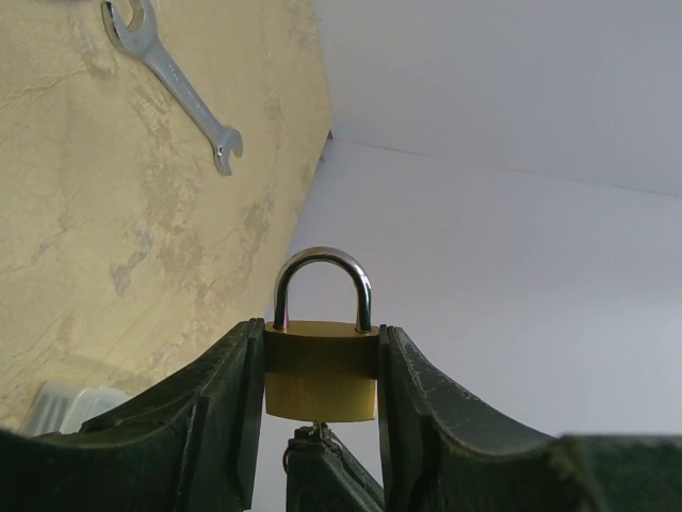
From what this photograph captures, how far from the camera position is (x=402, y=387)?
0.305 ft

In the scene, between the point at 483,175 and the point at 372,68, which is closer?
the point at 372,68

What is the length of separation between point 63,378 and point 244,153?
0.987ft

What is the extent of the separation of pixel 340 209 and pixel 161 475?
2.581ft

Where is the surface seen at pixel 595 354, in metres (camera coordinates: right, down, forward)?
(0.385, 0.149, 0.683)

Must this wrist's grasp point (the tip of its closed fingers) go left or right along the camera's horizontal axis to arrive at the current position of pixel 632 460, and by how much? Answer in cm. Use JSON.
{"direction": "right", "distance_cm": 2.7}

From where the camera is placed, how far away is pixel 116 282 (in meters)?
0.365

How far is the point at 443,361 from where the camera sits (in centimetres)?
70.3

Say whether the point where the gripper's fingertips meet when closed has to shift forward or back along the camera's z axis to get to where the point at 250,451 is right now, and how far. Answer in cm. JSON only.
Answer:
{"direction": "back", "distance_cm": 3.1}

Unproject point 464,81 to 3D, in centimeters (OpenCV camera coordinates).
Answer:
(18.5, -26.1, 68.3)

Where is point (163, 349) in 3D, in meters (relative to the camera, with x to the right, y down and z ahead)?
(-0.175, 0.092, 0.452)

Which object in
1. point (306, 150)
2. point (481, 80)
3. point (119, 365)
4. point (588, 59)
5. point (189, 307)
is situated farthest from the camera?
point (306, 150)

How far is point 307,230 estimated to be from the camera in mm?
825

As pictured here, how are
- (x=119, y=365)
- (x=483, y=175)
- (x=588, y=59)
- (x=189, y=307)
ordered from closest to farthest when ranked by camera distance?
(x=119, y=365) → (x=189, y=307) → (x=588, y=59) → (x=483, y=175)

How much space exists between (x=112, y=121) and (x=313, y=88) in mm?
434

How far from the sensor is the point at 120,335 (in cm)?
38.3

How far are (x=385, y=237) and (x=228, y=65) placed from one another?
42.5cm

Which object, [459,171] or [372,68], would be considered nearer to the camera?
[372,68]

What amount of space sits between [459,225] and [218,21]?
0.520 m

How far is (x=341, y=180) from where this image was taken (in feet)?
2.834

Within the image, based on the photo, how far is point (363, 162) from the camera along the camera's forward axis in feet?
2.875

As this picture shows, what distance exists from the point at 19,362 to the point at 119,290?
9.2 centimetres

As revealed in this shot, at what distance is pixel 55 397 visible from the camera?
30.9cm

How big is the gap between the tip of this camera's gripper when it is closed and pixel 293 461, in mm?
45

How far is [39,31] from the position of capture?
0.257 meters

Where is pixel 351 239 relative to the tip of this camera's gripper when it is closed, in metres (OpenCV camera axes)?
(0.024, -0.055, 0.661)

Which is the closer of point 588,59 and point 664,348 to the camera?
point 588,59
